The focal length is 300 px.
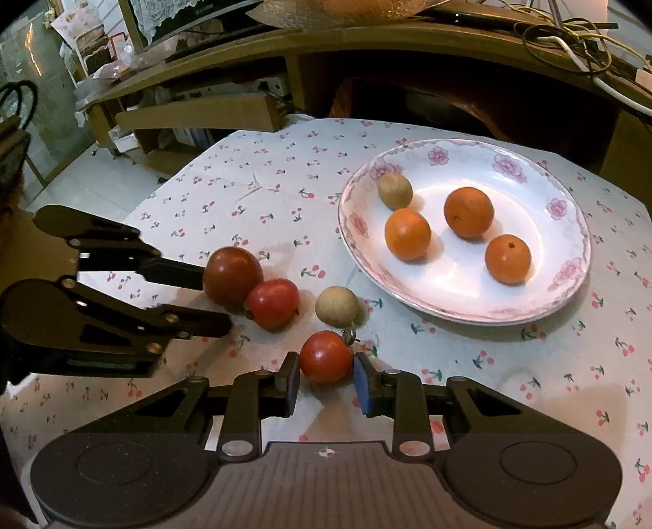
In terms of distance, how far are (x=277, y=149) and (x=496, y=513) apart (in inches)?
14.67

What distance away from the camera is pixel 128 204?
870 mm

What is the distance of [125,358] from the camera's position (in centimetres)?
11.2

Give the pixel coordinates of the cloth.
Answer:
[387,366]

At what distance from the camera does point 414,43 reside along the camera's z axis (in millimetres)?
222

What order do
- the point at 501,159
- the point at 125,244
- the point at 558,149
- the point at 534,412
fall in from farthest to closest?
the point at 558,149 → the point at 501,159 → the point at 125,244 → the point at 534,412

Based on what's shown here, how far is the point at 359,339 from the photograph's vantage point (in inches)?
6.88

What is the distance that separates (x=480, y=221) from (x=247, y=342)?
0.560 feet

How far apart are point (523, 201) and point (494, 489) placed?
22.9 cm

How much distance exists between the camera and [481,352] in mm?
154

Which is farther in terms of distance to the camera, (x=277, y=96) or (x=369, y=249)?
(x=277, y=96)

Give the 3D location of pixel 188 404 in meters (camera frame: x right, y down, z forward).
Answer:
(-0.038, 0.032, 0.070)

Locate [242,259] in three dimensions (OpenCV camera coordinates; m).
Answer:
(-0.055, -0.017, 0.185)

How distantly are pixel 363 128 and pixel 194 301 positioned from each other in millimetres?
272

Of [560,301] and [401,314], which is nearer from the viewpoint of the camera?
[560,301]

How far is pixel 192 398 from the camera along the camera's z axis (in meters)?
0.074

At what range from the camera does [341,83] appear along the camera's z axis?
0.358 metres

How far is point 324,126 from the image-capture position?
34.4 cm
